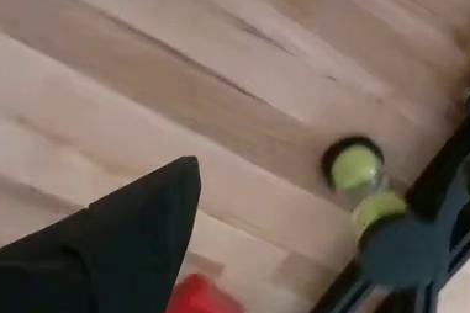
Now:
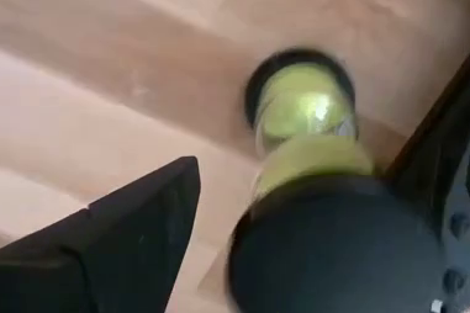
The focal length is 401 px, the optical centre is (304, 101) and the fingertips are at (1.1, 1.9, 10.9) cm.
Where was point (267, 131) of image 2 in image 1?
[343, 186]
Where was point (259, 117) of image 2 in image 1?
[335, 176]
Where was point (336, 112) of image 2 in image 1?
[380, 176]
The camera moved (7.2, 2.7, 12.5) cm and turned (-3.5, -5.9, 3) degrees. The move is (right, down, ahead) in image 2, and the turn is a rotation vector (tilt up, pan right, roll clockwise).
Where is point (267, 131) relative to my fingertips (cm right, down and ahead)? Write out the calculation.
Same point in image 1: (343, 186)
Lens distortion: small
With the camera's turn undone = (343, 186) rotated by (3.5, 5.9, -3) degrees = (388, 159)
Parallax in x = 388 - 267 = 121 px
Pixels from centre = 388 - 304 = 84 px
Depth = (focal length × move right - pixels from centre × move ahead) / parallax = (401 × 7.2 - 84 × 12.5) / 121 = (2887.2 - 1050) / 121 = 1837.2 / 121 = 15.2 cm
Right of the camera = (x - centre x) × depth / focal length = (267 - 304) × 15.2 / 401 = -1.4 cm
Down from the camera = (y - centre y) × depth / focal length = (131 - 101) × 15.2 / 401 = 1.1 cm
Offset = (right, down, depth) - fingertips = (-1.4, 1.1, 15.2) - (1.1, 1.9, 10.9) = (-2.5, -0.8, 4.3) cm
Would the fingertips close on that exact spot? no
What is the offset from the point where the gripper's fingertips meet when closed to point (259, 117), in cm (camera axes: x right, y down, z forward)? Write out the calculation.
Same point in image 1: (335, 176)
Lens distortion: small
With the camera's turn undone = (335, 176) rotated by (3.5, 5.9, -3) degrees = (380, 149)
Parallax in x = 380 - 259 = 121 px
Pixels from centre = 380 - 304 = 76 px
Depth = (focal length × move right - pixels from centre × move ahead) / parallax = (401 × 7.2 - 76 × 12.5) / 121 = (2887.2 - 950) / 121 = 1937.2 / 121 = 16.0 cm
Right of the camera = (x - centre x) × depth / focal length = (259 - 304) × 16.0 / 401 = -1.8 cm
Down from the camera = (y - centre y) × depth / focal length = (117 - 101) × 16.0 / 401 = 0.6 cm
Offset = (right, down, depth) - fingertips = (-1.8, 0.6, 16.0) - (1.1, 1.9, 10.9) = (-2.9, -1.3, 5.1) cm
Would the fingertips close on that exact spot? no
